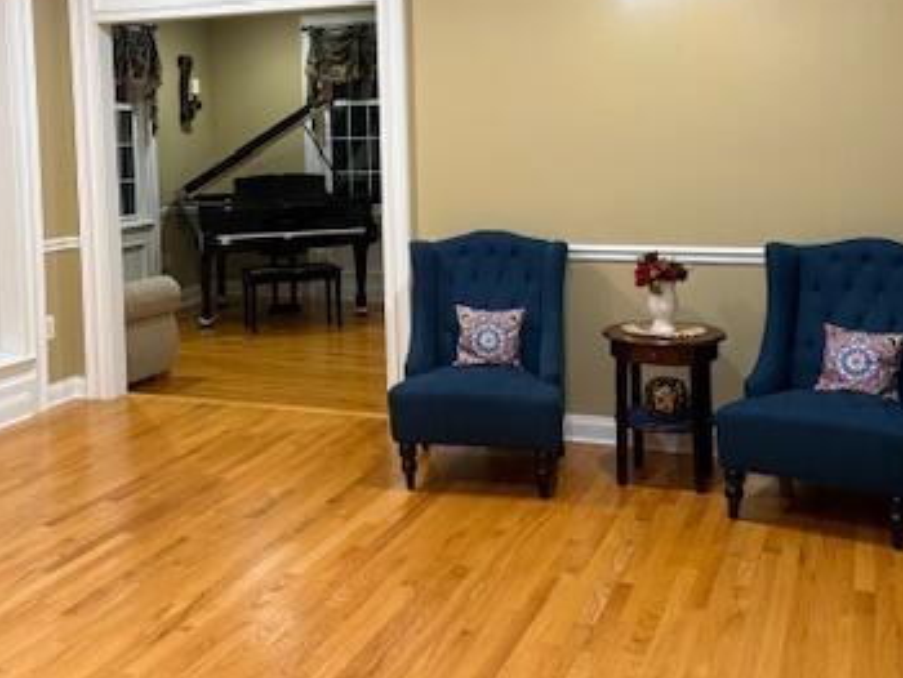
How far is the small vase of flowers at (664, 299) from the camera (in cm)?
444.5
